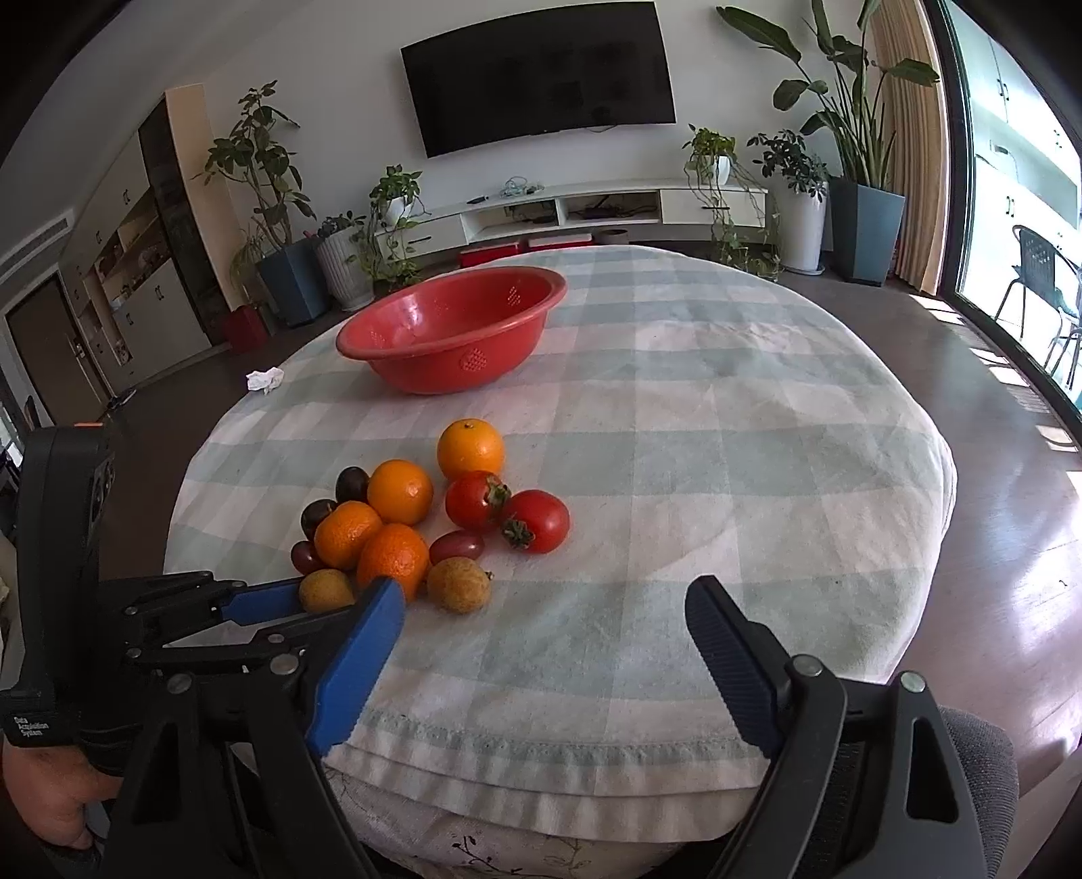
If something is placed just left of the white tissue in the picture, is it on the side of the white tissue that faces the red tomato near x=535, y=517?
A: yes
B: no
B: no
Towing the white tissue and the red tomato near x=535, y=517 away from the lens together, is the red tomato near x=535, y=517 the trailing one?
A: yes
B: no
A: yes
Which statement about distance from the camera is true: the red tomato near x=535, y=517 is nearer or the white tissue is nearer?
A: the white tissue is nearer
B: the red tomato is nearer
B: the red tomato is nearer
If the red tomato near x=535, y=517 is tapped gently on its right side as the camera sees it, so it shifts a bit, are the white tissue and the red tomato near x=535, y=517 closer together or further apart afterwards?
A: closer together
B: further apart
A: closer together
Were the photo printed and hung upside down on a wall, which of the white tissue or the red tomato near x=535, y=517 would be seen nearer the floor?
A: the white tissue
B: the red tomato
A: the white tissue
